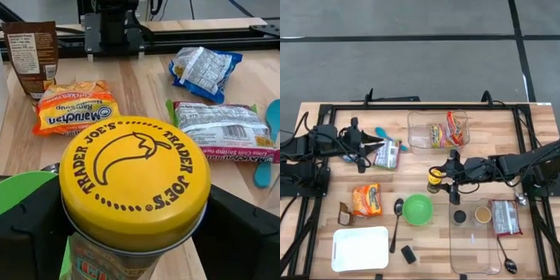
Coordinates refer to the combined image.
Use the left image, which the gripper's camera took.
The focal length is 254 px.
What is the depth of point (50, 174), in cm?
27.9
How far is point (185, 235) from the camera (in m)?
0.07
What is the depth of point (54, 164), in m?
0.33
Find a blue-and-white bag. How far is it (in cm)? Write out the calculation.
Location: (199, 66)
Endpoints: (174, 57), (228, 78)
Size in pixels = √((228 − 174)² + (78 − 57)²) = 58 px
Actual size ≈ 9.9 cm
Depth = focal length × actual size / size in pixels = 254 × 9.9 / 58 = 43.4 cm
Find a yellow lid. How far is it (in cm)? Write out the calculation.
Location: (133, 183)
Endpoints: (62, 155), (202, 209)
Size in pixels = √((202 − 62)² + (209 − 155)²) = 150 px
Actual size ≈ 4.6 cm
Depth = focal length × actual size / size in pixels = 254 × 4.6 / 150 = 7.8 cm
